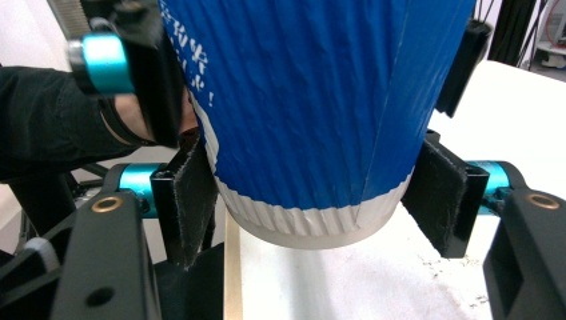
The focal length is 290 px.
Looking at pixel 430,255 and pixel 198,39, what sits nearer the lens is pixel 198,39.
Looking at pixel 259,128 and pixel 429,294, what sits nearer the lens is pixel 259,128.
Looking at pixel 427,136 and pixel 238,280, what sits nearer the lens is pixel 427,136.
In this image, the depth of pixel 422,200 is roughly 96 millimeters.
